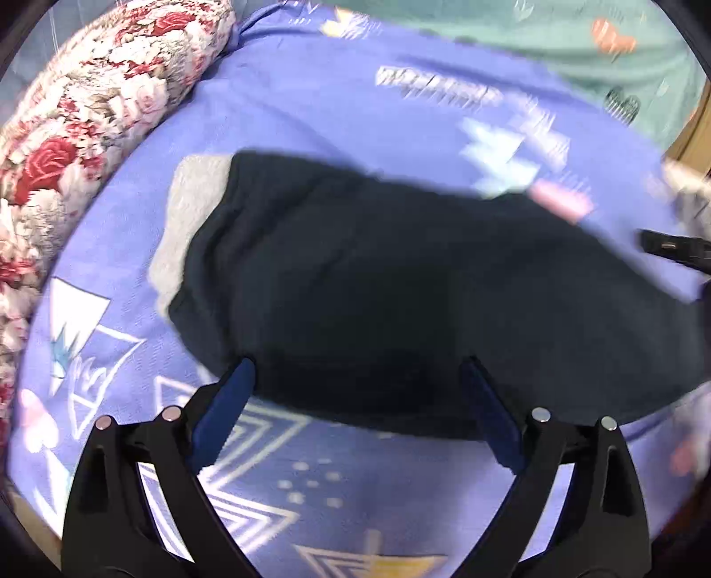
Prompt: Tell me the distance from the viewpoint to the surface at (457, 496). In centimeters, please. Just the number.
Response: 10.1

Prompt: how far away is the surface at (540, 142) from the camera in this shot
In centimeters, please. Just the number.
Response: 26.4

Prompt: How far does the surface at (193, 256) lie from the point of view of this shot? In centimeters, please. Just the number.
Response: 12.0

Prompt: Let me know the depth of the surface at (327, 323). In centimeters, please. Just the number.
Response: 12.5

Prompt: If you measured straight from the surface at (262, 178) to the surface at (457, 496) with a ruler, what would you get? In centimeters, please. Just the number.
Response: 20.1

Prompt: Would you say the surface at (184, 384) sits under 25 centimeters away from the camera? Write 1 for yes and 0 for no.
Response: 1

